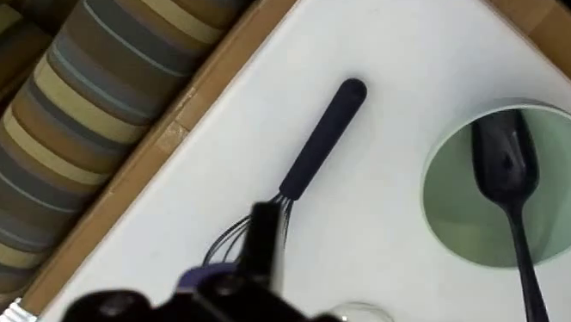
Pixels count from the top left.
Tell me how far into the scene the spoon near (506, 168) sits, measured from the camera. 50.8 centimetres
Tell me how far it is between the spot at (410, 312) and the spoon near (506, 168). 21.1 centimetres
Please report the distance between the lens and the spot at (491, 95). 53.7 centimetres
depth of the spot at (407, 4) 51.3 centimetres
